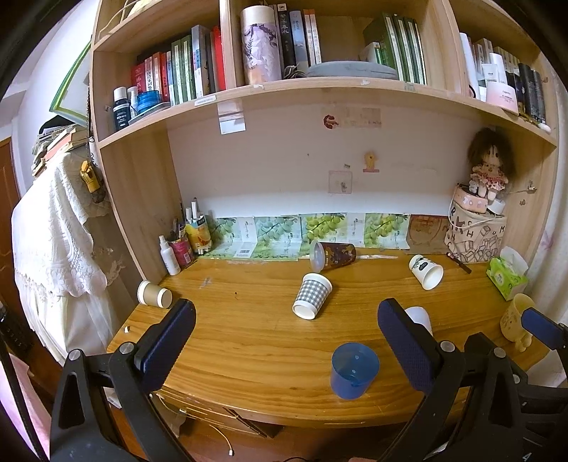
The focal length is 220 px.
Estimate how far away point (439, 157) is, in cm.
51.0
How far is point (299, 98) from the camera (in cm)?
51.0
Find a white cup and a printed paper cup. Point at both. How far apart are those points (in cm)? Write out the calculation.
White cup: pixel (429, 273), depth ≈ 44.6 cm
Printed paper cup: pixel (316, 288), depth ≈ 44.9 cm
Difference in the image plane ≈ 28.8 cm
Depth difference = 44.9 − 44.6 = 0.3 cm
Straight-line distance = √(difference in the image plane² + depth difference²) = √(28.8² + 0.3²) = 28.8 cm
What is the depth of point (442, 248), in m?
0.604
